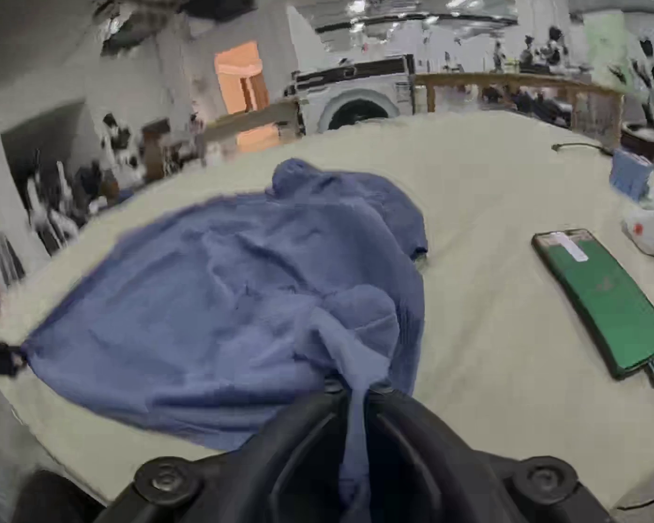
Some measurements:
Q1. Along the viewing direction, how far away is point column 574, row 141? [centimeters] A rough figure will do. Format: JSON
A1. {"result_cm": 35}

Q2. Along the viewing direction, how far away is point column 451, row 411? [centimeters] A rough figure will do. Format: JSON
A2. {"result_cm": 12}

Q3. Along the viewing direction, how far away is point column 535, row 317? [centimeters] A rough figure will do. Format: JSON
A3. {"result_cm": 14}

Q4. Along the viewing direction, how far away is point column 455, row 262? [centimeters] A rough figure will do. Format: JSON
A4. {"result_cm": 21}

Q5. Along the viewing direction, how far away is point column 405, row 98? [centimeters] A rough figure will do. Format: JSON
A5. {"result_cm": 115}

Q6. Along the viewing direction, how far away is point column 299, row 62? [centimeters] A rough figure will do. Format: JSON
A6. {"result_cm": 497}

